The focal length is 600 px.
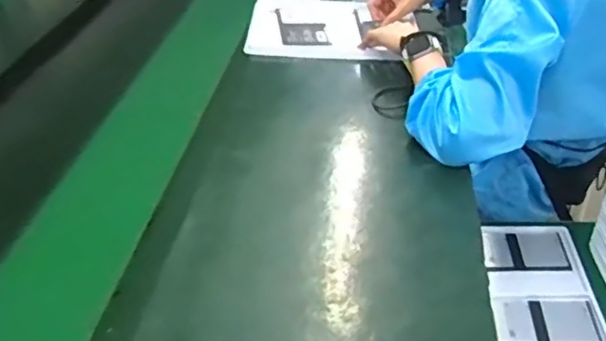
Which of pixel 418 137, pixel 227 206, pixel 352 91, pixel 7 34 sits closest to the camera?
pixel 227 206

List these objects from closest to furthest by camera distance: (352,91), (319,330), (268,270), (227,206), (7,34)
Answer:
(319,330), (268,270), (227,206), (352,91), (7,34)

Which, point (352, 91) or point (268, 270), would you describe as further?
point (352, 91)

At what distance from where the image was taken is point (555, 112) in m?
0.902

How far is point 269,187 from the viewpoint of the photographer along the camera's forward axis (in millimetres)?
795

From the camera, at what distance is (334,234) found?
723 mm

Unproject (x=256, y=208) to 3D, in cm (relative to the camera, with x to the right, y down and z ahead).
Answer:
(-5.3, 4.8, 75.6)

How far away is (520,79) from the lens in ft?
2.513

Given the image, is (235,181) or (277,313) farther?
(235,181)

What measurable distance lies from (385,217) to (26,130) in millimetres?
744

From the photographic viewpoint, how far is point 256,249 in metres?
0.698

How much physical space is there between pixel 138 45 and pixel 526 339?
3.513ft

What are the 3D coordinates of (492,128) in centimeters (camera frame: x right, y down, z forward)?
(25.1, -5.7, 76.9)

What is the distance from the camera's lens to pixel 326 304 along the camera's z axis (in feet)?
2.106

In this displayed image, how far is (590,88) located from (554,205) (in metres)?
0.301

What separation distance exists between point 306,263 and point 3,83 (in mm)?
749

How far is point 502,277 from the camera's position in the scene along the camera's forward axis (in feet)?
2.990

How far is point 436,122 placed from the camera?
0.809 meters

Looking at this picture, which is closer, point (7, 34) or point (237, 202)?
point (237, 202)

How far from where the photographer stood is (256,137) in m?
0.882

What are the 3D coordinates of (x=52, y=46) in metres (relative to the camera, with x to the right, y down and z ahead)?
(-0.470, -0.236, 1.278)

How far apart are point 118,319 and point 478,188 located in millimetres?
692

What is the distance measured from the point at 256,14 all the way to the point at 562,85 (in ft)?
2.043
